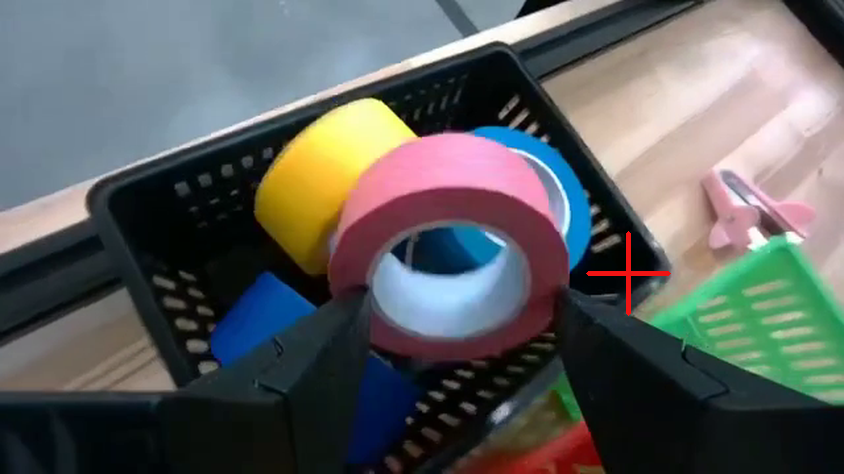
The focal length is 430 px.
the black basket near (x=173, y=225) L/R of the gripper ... Left.
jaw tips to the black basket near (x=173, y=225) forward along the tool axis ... 3.2 cm.
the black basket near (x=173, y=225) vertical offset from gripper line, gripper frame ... Up: 1.4 cm.
